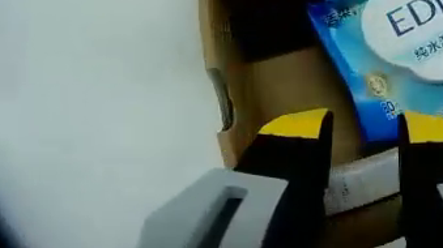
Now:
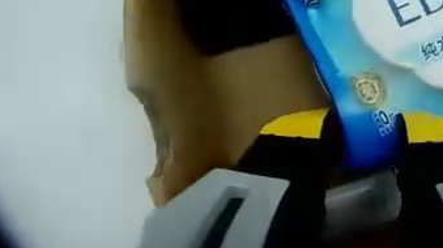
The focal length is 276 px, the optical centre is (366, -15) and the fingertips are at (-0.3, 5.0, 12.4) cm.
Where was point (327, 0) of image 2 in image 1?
[343, 20]
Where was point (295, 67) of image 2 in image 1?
[321, 69]
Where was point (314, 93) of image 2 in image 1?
[336, 88]
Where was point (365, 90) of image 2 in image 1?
[375, 85]
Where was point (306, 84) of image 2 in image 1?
[330, 81]
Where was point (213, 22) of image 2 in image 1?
[256, 35]
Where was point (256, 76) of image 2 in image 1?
[291, 76]
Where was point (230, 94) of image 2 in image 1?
[270, 90]
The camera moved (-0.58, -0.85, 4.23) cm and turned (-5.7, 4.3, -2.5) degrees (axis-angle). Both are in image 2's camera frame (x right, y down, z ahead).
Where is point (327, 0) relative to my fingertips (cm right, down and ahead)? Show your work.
Match in image 1: (343, 20)
Lens distortion: small
Corrected for the turn = (343, 20) rotated by (5.7, -4.3, 2.5) degrees = (321, -9)
Shift in y = -9 - 0 = -9 px, too small to triangulate
Depth ≈ 13.3 cm
Right of the camera = (x - centre x) · depth / focal length = (327 - 366) · 13.3 / 276 = -1.9 cm
Down from the camera = (y - centre y) · depth / focal length = (0 - (-15)) · 13.3 / 276 = 0.7 cm
From the fingertips = (right, down, depth) - fingertips = (-1.9, 0.7, 13.3) - (-0.3, 5.0, 12.4) = (-1.6, -4.3, 0.9) cm
Between the fingers? no
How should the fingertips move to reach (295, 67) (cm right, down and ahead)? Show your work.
Match in image 1: (321, 69)
Lens distortion: small
Corrected for the turn = (321, 69) rotated by (5.7, -4.3, 2.5) degrees = (298, 38)
Shift in y = 38 - 67 = -29 px
Pixels from centre = 38 - (-15) = 53 px
Depth = (focal length · move down - pixels from centre · move ahead) / shift = (276 · (-0.85) - 53 · 4.23) / (-29) = (-234.6 - 224.19) / (-29) = -458.79 / (-29) = 15.8 cm
Right of the camera ≈ -4.3 cm
Down from the camera ≈ 4.9 cm
From the fingertips = (right, down, depth) - fingertips = (-4.3, 4.9, 15.8) - (-0.3, 5.0, 12.4) = (-4.0, -0.1, 3.4) cm
Between the fingers? no
